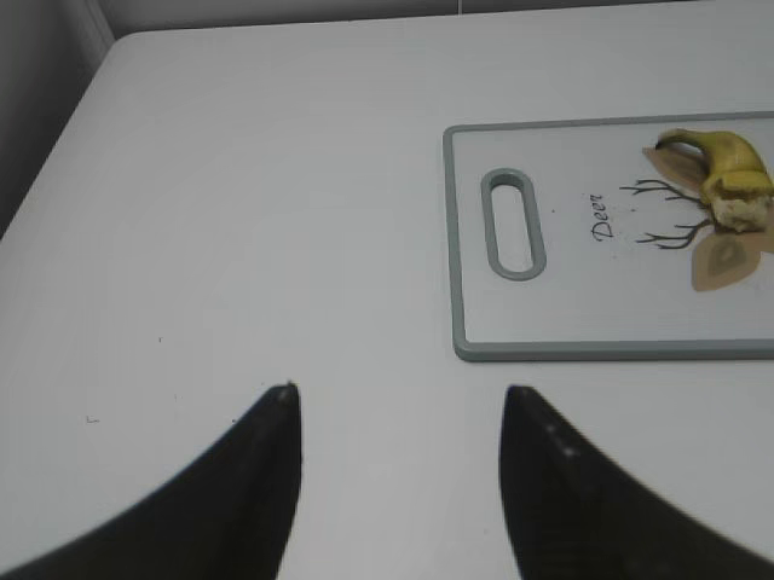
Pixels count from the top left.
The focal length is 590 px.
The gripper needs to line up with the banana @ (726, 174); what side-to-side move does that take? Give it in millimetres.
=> Right by 234 mm.
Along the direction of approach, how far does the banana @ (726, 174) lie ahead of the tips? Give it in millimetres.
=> 322 mm.
